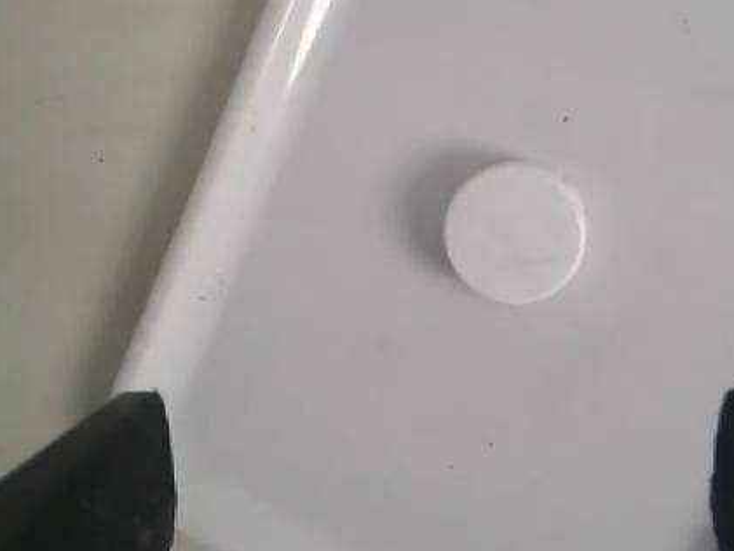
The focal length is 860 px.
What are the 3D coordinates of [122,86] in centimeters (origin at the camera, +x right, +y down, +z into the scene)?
(-7.7, -6.0, 27.6)

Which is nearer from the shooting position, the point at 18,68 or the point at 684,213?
the point at 684,213

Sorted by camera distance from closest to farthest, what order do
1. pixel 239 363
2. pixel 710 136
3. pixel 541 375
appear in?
pixel 710 136, pixel 541 375, pixel 239 363

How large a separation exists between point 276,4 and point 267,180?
0.173 ft

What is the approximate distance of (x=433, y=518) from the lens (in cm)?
27.3

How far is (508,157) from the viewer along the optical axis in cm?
24.7

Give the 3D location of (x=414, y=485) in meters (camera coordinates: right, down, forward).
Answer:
(0.015, 0.065, 0.272)

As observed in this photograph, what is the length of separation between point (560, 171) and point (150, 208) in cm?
13.0

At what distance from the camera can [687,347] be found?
0.797 feet

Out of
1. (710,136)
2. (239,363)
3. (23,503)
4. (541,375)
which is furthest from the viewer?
(239,363)

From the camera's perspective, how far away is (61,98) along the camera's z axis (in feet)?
0.925

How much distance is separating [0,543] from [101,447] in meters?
0.019

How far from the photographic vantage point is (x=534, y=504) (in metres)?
0.264

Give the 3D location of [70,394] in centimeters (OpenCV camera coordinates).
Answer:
(-9.8, 3.9, 30.0)

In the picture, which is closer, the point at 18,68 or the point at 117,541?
the point at 117,541

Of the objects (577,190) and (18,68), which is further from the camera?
(18,68)

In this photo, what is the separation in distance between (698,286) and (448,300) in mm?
72

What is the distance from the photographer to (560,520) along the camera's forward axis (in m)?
0.262

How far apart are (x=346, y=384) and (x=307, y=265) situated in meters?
0.039

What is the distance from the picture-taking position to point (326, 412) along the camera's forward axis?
275 mm

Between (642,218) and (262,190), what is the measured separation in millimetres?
114

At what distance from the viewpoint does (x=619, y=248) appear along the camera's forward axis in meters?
0.243

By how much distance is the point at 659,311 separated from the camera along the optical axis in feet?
0.798
